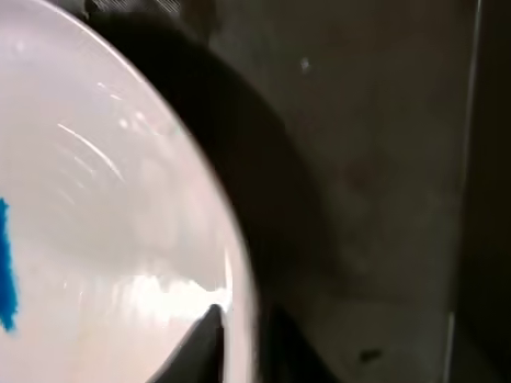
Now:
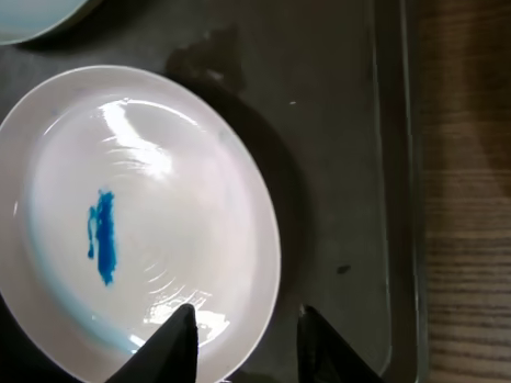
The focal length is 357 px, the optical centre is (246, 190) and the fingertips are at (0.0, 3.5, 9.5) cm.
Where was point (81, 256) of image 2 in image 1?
out of view
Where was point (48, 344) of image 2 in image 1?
out of view
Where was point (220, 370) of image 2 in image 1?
out of view
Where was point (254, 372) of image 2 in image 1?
out of view
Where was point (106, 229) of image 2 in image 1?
[1, 254]
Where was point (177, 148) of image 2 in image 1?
[101, 138]
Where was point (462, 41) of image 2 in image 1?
out of view
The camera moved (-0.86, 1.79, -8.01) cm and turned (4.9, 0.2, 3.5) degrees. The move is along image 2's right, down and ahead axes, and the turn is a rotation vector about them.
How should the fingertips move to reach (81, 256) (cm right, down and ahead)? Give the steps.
Same point in image 1: out of view, so can't triangulate
Depth ~ 22.1 cm
Right of the camera = (x - centre x) * depth / focal length = (81 - 246) * 22.1 / 357 = -10.2 cm
Down from the camera = (y - centre y) * depth / focal length = (256 - 190) * 22.1 / 357 = 4.1 cm
Offset = (right, down, depth) - fingertips = (-10.2, 4.1, 22.1) - (0.0, 3.5, 9.5) = (-10.2, 0.6, 12.6) cm
Between the fingers? no
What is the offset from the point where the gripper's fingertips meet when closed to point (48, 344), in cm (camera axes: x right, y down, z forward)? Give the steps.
Same point in image 1: out of view, so can't triangulate
Depth ~ 22.2 cm
Right of the camera ~ -12.5 cm
Down from the camera ~ 9.6 cm
Offset = (right, down, depth) - fingertips = (-12.5, 9.6, 22.2) - (0.0, 3.5, 9.5) = (-12.5, 6.1, 12.7) cm
Between the fingers? no
